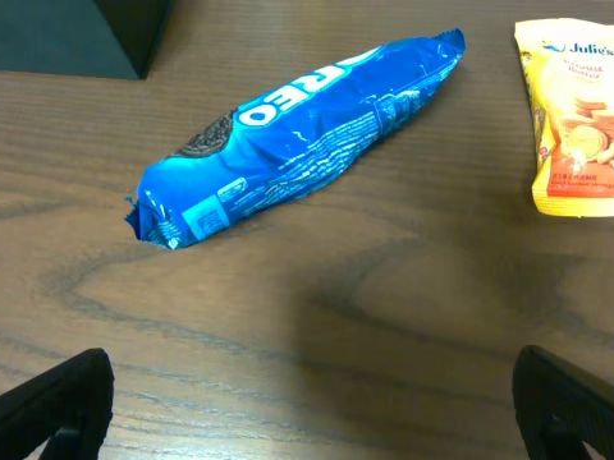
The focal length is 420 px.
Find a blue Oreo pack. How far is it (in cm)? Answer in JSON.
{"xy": [275, 151], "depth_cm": 19.2}
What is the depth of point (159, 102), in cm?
25.1
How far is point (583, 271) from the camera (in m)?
0.197
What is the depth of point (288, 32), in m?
0.267
